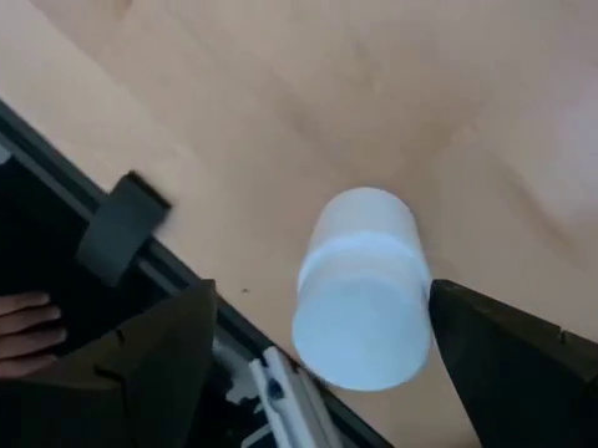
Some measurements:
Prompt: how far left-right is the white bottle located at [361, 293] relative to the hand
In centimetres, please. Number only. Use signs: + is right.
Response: 1.0

